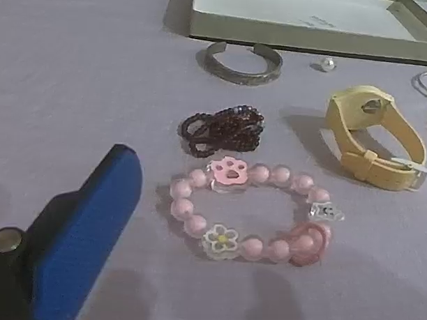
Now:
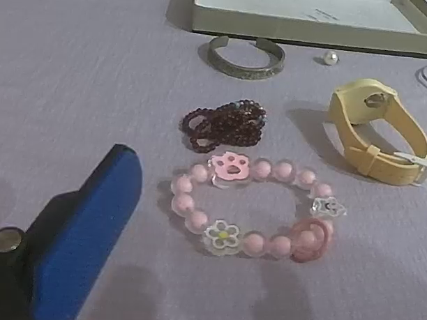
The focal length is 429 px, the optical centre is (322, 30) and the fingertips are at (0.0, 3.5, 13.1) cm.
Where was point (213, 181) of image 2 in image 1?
[212, 186]
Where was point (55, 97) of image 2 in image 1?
[51, 104]
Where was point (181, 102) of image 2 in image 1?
[178, 108]
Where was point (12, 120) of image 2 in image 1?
[8, 127]
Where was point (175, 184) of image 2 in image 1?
[174, 189]
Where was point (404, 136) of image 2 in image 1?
[400, 142]
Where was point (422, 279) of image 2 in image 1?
[416, 283]
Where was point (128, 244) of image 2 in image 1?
[124, 248]
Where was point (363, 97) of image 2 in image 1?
[360, 103]
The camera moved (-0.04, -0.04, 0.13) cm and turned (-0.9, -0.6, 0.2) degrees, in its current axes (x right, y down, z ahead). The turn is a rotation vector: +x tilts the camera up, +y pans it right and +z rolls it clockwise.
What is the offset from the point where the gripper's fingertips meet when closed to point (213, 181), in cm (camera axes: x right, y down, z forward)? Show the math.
Same point in image 1: (212, 186)
Lens distortion: too large to triangulate
Estimated depth ≈ 22.1 cm
Right of the camera ≈ -6.0 cm
Down from the camera ≈ 8.4 cm
Offset = (right, down, depth) - fingertips = (-6.0, 8.4, 22.1) - (0.0, 3.5, 13.1) = (-6.0, 4.9, 9.0) cm
Between the fingers? no
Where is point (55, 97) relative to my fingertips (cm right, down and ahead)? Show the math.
Same point in image 1: (51, 104)
Lens distortion: too large to triangulate
Estimated depth ≈ 24.9 cm
Right of the camera ≈ -18.2 cm
Down from the camera ≈ 4.6 cm
Offset = (right, down, depth) - fingertips = (-18.2, 4.6, 24.9) - (0.0, 3.5, 13.1) = (-18.2, 1.1, 11.8) cm
Between the fingers? no
